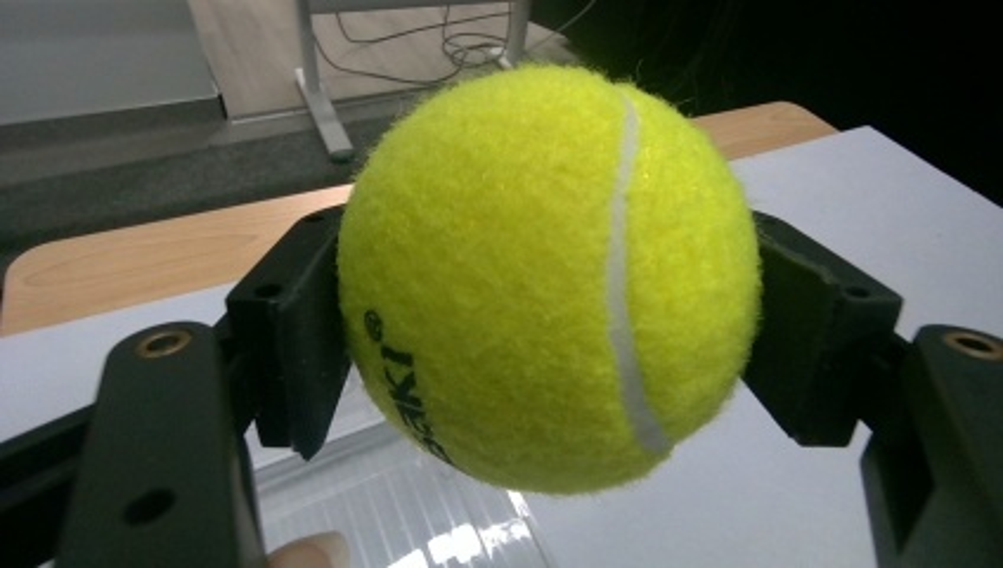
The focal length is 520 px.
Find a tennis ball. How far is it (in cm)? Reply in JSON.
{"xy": [547, 254], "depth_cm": 5.0}
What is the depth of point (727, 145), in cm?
56.9
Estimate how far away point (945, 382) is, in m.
0.06
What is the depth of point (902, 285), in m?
0.41
